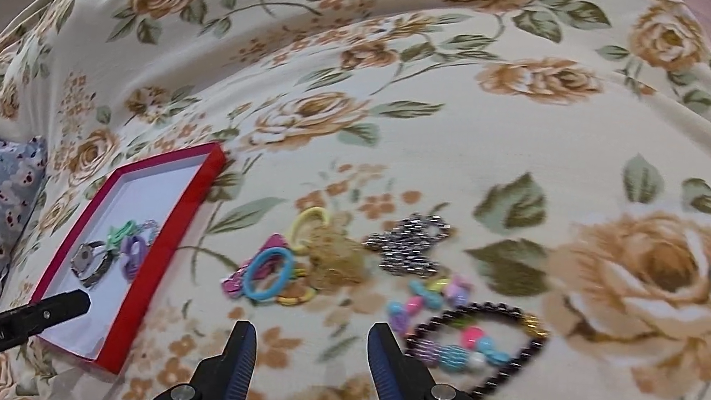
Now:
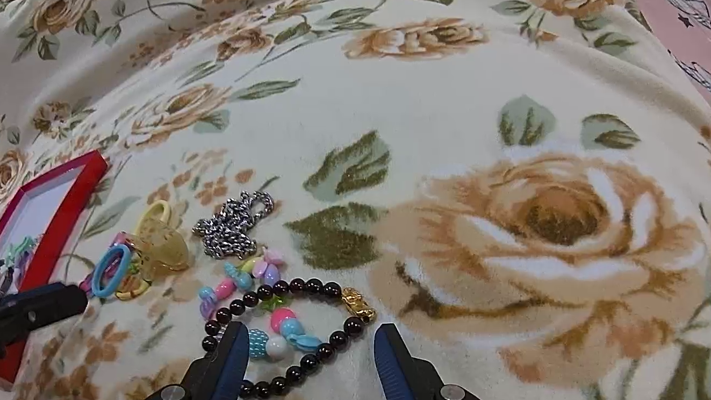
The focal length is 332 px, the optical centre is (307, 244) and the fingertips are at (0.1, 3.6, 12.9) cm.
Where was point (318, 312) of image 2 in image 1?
[503, 332]
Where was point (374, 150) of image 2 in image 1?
[532, 192]
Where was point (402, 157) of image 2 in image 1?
[553, 201]
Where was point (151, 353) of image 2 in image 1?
[334, 362]
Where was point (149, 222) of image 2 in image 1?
[322, 231]
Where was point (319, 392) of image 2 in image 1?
out of view
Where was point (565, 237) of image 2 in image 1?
[670, 286]
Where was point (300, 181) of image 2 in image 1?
[469, 211]
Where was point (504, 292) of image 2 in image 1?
[636, 325]
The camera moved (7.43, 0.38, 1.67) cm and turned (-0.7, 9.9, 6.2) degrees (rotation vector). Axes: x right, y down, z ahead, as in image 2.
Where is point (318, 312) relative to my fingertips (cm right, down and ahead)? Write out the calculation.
Match in image 1: (503, 332)
Lens distortion: too large to triangulate
Depth by eye ≈ 14.1 cm
Right of the camera = (x − centre x) × depth / focal length = (318 − 307) × 14.1 / 332 = 0.5 cm
Down from the camera = (y − centre y) × depth / focal length = (312 − 244) × 14.1 / 332 = 2.9 cm
From the fingertips = (right, down, depth) − fingertips = (0.5, 2.9, 14.1) − (0.1, 3.6, 12.9) = (0.4, -0.7, 1.2) cm
Would closing now pinch that exact spot? maybe
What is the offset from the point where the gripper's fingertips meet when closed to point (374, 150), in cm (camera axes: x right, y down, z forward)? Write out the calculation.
Match in image 1: (532, 192)
Lens distortion: too large to triangulate
Depth by eye ≈ 19.6 cm
Right of the camera ≈ 4.1 cm
Down from the camera ≈ -5.8 cm
From the fingertips = (right, down, depth) − fingertips = (4.1, -5.8, 19.6) − (0.1, 3.6, 12.9) = (4.0, -9.4, 6.7) cm
Would closing now pinch that exact spot? no
